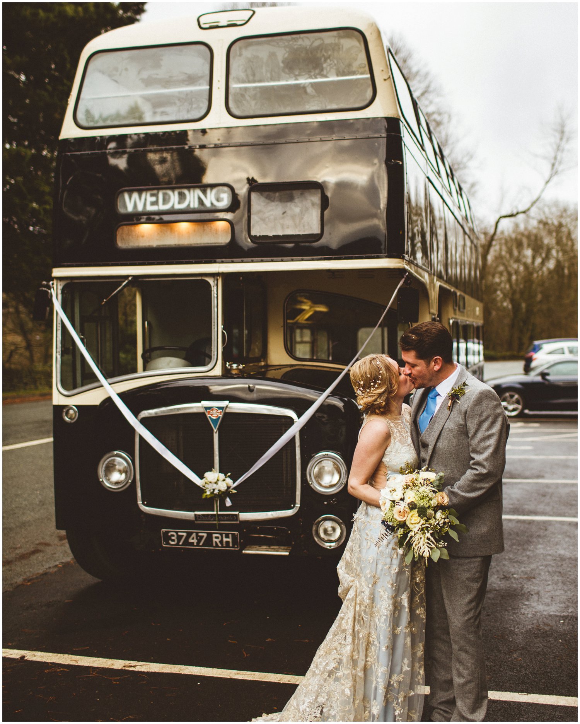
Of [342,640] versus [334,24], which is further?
[334,24]

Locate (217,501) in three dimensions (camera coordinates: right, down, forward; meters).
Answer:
(-0.50, 0.95, 4.58)

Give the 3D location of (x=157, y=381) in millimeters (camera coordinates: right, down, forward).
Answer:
(-981, 141, 4957)

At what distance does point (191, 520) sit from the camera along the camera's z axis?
4648mm

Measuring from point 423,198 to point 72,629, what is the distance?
417 centimetres

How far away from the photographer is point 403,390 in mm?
3371

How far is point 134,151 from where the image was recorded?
4.96 metres

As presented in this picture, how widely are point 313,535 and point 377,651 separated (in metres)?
1.39

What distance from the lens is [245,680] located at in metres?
3.83

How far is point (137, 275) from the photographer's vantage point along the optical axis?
4980 millimetres

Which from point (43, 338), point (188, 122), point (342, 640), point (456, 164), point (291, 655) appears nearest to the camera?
point (342, 640)

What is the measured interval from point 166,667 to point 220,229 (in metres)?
2.90

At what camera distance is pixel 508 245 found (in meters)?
38.4

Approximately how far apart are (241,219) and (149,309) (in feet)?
3.55

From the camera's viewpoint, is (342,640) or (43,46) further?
(43,46)

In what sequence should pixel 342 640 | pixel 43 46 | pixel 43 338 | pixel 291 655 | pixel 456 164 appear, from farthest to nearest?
pixel 456 164, pixel 43 338, pixel 43 46, pixel 291 655, pixel 342 640

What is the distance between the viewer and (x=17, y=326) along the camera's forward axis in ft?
78.2

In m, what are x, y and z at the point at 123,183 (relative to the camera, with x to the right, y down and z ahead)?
(-1.24, -1.33, 4.97)

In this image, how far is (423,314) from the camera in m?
5.90

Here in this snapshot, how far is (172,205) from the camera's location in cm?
491

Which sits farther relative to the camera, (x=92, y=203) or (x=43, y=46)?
(x=43, y=46)

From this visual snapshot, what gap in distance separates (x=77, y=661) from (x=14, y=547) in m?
2.85

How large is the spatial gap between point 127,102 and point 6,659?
397 cm
